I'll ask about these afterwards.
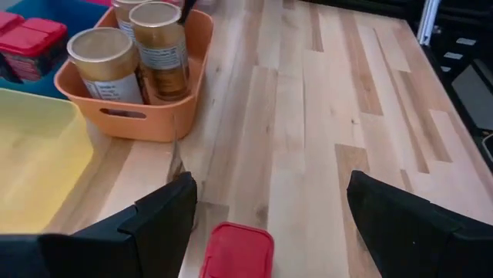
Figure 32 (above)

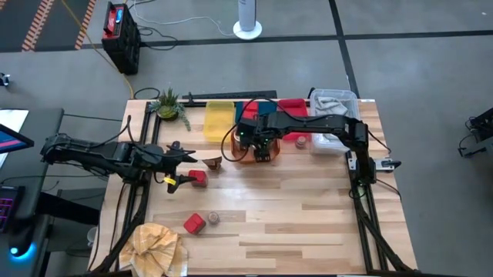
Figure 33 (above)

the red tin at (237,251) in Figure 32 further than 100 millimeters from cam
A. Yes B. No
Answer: A. Yes
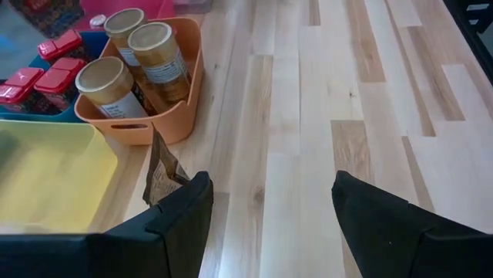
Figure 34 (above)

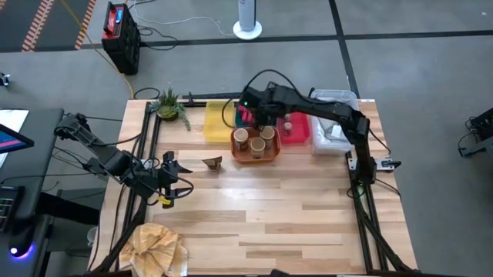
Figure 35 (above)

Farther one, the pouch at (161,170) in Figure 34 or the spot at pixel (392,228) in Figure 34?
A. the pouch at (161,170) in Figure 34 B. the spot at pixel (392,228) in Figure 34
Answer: A. the pouch at (161,170) in Figure 34
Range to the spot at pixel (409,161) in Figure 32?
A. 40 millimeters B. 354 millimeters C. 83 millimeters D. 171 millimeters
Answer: B. 354 millimeters
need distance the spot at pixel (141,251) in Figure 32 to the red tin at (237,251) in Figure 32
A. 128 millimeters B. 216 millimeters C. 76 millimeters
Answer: A. 128 millimeters
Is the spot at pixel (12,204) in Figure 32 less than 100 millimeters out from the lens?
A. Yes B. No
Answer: B. No
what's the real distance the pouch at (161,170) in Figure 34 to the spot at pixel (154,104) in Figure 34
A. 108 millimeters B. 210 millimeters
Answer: B. 210 millimeters
